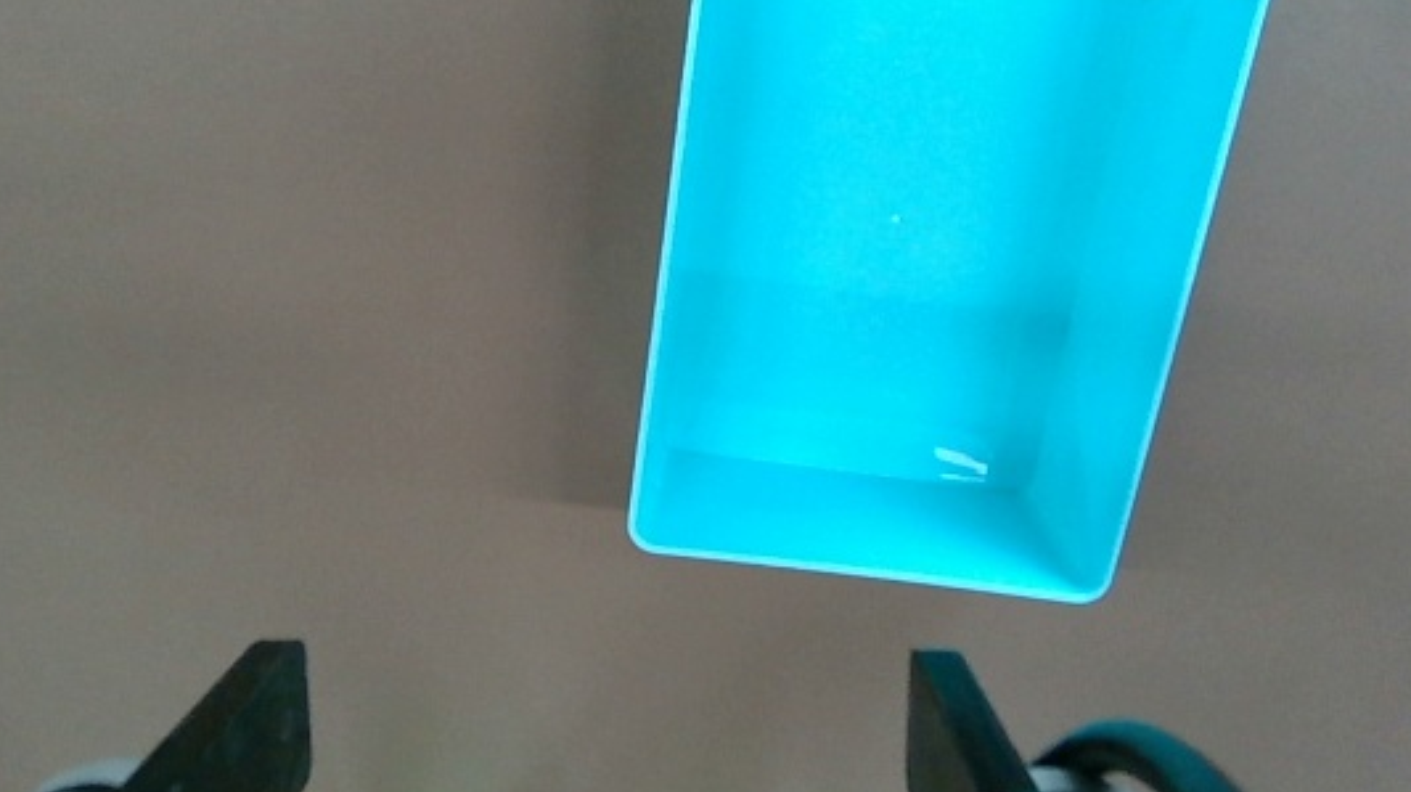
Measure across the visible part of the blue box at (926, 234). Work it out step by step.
True size ≈ 26.3 cm
Edges: (667, 201), (1195, 269)
Size in pixels = √((1195 − 667)² + (269 − 201)²) = 532 px
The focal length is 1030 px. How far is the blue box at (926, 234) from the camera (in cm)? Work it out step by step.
Depth = focal length × true size / size in pixels = 1030 × 26.3 / 532 = 50.9 cm
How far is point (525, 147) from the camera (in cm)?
55.3
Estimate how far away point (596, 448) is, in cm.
60.1
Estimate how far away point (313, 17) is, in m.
0.54
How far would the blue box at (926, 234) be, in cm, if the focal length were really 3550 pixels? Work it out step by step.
Depth = focal length × true size / size in pixels = 3550 × 26.3 / 532 = 175.5 cm
